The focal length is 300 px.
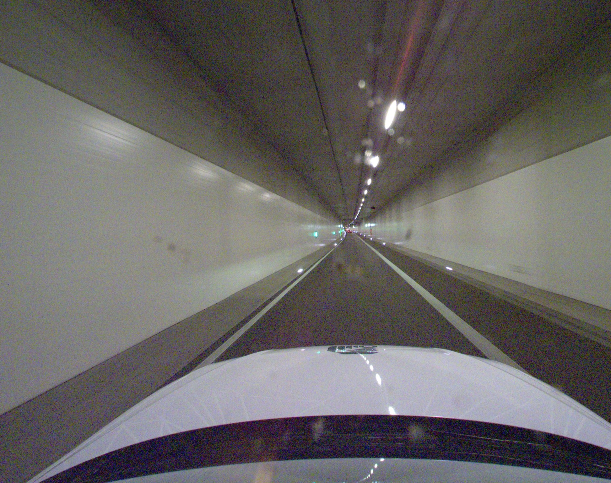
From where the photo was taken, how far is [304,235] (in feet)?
62.0

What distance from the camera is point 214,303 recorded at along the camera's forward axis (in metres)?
6.92

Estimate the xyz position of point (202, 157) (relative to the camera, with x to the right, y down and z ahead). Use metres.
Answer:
(-2.05, -1.69, 6.52)

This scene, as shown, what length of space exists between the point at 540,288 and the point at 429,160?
9470mm

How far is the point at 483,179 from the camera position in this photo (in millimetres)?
9494

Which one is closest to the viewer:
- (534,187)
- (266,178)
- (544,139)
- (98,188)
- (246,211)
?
(98,188)

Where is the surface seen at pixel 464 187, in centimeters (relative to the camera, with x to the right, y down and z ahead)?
(632, -211, 1123)

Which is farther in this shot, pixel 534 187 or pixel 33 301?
pixel 534 187

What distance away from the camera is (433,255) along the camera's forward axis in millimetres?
16432

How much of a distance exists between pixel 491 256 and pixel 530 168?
3.31 m

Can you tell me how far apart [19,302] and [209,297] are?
143 inches

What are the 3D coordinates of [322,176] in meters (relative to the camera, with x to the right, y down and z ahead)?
(1.10, -3.90, 18.31)

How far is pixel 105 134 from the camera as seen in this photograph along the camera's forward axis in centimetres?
415

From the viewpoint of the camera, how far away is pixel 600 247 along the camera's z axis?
15.8 feet

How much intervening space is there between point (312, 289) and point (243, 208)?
289 centimetres

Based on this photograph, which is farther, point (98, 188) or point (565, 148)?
point (565, 148)

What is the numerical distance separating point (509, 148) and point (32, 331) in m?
9.97

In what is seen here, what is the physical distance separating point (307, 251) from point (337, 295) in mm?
12474

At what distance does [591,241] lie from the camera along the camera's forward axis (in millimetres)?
5034

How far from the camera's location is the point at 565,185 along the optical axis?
220 inches

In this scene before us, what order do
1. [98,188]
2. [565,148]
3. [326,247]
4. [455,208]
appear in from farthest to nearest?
[326,247] > [455,208] > [565,148] > [98,188]

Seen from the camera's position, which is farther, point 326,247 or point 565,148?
point 326,247

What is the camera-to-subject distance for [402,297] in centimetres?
690
